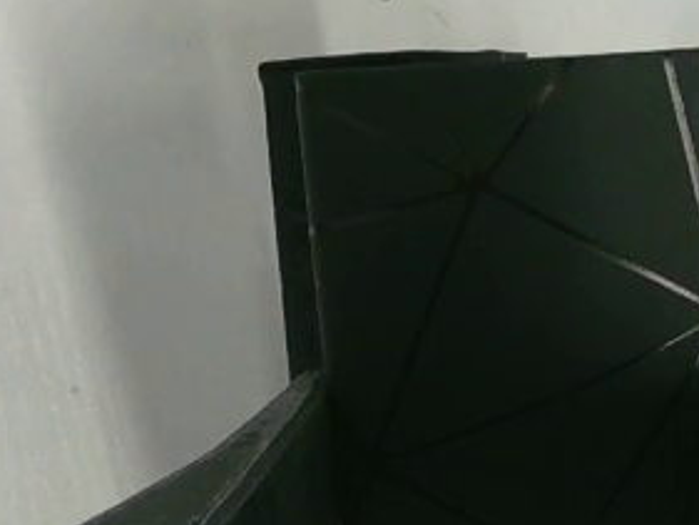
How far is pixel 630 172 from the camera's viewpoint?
120 millimetres

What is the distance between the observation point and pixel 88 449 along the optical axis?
0.219 meters

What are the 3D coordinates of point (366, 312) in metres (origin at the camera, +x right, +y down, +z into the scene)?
(0.002, 0.006, 0.124)

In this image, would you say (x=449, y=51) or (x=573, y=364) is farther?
(x=449, y=51)

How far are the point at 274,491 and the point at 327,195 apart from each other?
3.7 centimetres

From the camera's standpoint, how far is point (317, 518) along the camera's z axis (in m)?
0.121

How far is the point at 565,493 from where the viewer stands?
127 millimetres

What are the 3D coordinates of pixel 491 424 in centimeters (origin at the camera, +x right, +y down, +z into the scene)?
(1.9, 2.1, 12.6)

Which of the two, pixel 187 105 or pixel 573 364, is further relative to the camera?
pixel 187 105

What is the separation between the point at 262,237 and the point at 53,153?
4.7 centimetres

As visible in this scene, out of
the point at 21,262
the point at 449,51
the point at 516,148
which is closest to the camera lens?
the point at 516,148

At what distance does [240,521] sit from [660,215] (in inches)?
2.54

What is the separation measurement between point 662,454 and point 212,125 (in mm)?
137

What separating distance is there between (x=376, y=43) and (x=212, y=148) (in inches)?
1.87

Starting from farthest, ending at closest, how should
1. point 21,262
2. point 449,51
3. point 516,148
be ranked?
point 449,51 > point 21,262 > point 516,148

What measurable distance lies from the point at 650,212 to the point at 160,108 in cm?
13.3

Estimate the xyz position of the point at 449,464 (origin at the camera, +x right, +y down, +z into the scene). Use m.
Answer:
(0.013, 0.026, 0.127)

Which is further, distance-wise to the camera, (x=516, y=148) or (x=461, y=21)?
(x=461, y=21)

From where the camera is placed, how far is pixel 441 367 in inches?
4.93

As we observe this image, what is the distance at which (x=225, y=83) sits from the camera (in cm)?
22.9

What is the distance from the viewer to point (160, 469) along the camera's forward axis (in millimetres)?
223

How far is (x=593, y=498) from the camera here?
127 millimetres

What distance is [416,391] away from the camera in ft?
0.413
